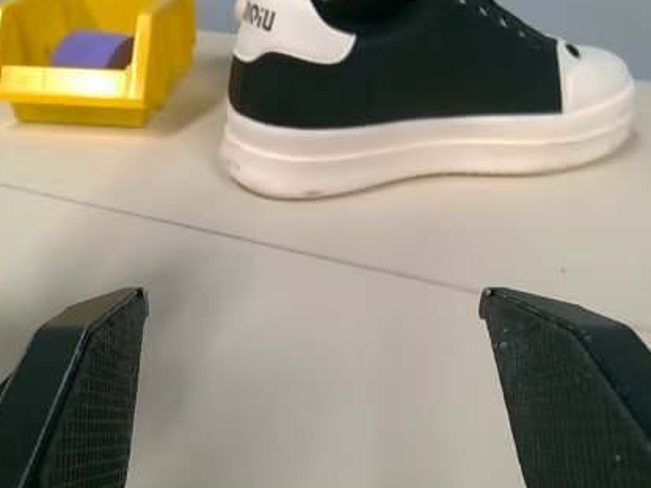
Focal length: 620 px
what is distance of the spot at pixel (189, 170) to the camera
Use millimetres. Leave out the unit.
396

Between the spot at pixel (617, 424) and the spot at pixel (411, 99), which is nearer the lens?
spot at pixel (617, 424)

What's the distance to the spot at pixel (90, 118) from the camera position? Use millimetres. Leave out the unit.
440

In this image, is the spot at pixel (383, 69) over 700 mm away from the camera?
No

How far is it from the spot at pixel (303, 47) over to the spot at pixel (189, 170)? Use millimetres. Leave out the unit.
126

